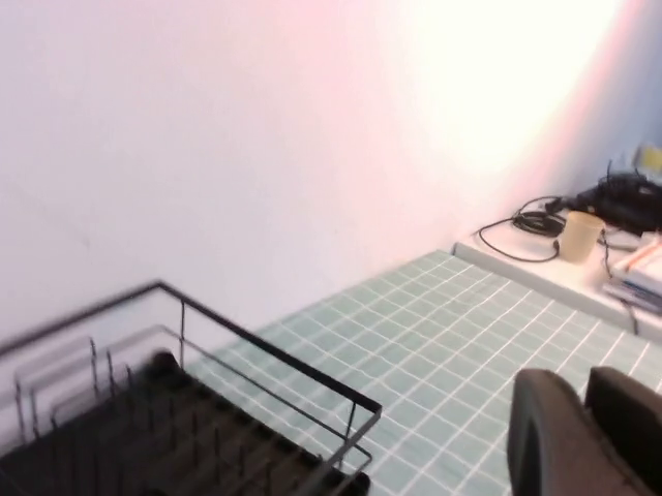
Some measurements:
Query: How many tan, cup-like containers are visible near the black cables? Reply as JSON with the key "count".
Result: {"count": 1}
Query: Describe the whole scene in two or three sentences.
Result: A black wire rack with a dark slatted base stands in the lower left, on or near a pale green surface marked with a grid. Behind it is a plain, brightly lit white wall. At the right are a tan cup-like container, black cables and some stacked items on a white surface, with a dark gripper part showing at the lower right edge.
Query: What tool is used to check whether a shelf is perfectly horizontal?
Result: A spirit level
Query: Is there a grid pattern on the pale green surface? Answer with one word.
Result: Yes
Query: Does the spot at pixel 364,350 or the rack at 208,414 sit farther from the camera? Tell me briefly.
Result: The spot at pixel 364,350, I'd say.
